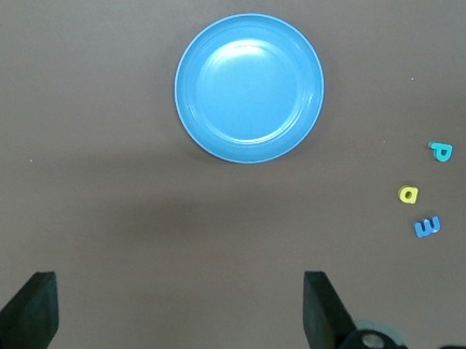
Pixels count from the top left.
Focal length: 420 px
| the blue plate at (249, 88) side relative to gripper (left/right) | Right. |
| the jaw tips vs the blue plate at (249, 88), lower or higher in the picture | Lower. |
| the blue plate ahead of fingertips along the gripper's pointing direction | 0.409 meters. |
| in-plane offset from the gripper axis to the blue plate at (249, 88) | 0.065 meters right and 0.073 meters up. |
